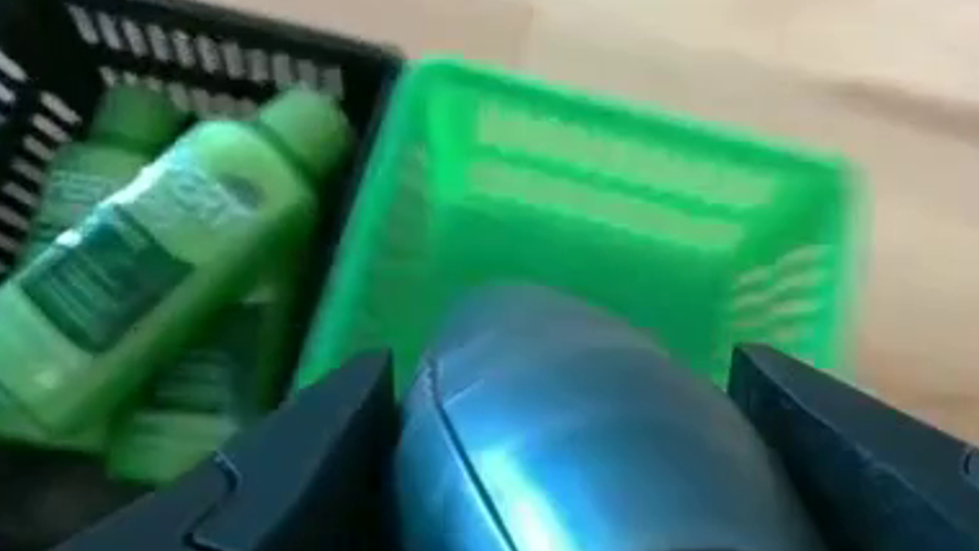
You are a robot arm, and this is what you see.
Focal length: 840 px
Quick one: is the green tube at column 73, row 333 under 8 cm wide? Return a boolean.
true
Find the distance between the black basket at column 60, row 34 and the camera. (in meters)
0.225 m, roughly.
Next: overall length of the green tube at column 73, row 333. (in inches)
Estimated 3.8 in.
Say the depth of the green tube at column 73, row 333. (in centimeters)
The depth is 18.3 cm.
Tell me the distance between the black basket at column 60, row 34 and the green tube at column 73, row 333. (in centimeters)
Looks like 9.1 cm.
